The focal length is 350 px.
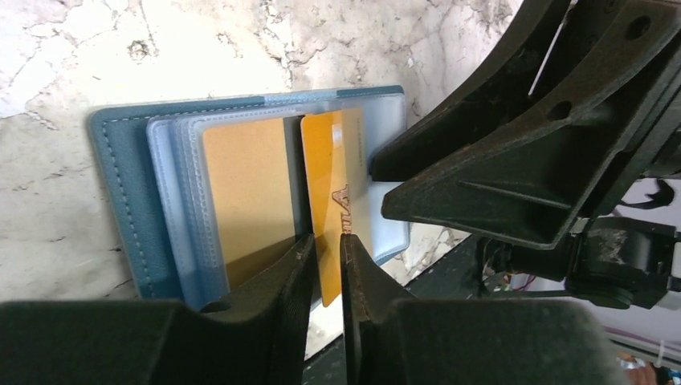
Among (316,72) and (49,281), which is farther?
(316,72)

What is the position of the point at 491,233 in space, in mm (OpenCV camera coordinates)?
(70, 17, 164)

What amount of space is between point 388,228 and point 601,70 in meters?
0.125

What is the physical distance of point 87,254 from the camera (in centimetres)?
10.0

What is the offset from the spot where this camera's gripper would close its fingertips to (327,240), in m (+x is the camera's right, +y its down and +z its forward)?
(0.000, 0.001, 0.007)

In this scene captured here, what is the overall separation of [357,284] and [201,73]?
88mm

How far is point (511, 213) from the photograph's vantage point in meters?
0.165

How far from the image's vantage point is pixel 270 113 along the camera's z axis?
131 mm

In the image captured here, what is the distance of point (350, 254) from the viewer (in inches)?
4.47

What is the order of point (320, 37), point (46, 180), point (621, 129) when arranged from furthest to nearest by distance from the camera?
point (320, 37), point (621, 129), point (46, 180)

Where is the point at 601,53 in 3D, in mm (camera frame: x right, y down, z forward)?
(93, -52, 124)

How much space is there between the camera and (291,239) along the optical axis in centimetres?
14.5

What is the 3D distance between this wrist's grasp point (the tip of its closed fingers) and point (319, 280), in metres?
0.020

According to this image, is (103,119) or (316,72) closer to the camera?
(103,119)

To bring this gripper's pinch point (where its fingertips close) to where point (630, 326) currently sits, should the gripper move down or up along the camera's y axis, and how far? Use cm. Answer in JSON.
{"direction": "down", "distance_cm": 20.6}

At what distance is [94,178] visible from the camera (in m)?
0.099

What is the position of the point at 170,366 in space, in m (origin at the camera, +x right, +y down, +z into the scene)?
(-0.016, 0.015, 0.031)

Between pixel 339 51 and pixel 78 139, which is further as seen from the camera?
pixel 339 51

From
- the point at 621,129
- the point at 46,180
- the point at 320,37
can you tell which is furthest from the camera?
the point at 320,37

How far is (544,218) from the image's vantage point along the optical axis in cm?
16.2

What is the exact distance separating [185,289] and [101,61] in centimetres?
7.2

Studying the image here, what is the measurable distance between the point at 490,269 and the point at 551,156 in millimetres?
256

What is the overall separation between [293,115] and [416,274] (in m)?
0.171

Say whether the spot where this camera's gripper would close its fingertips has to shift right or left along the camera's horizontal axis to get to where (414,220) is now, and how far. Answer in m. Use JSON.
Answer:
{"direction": "right", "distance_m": 0.040}

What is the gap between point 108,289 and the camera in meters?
0.106

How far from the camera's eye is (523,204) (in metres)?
0.163

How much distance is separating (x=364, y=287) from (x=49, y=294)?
0.285 feet
